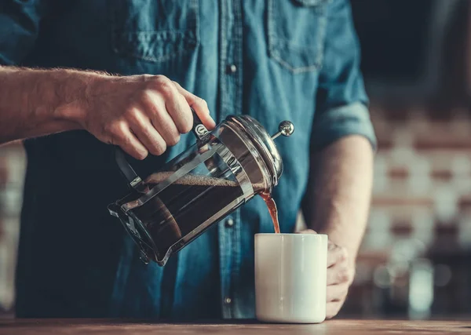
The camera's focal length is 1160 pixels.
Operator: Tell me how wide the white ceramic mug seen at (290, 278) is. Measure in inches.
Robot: 3.1 inches
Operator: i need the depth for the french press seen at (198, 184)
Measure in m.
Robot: 1.251 meters
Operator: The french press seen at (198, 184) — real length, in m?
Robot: 0.212 meters
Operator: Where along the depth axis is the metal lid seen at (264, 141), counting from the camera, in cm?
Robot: 125.5 centimeters
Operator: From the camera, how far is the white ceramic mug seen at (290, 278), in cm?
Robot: 129.0 centimeters
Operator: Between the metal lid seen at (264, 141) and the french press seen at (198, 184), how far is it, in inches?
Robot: 3.4 inches
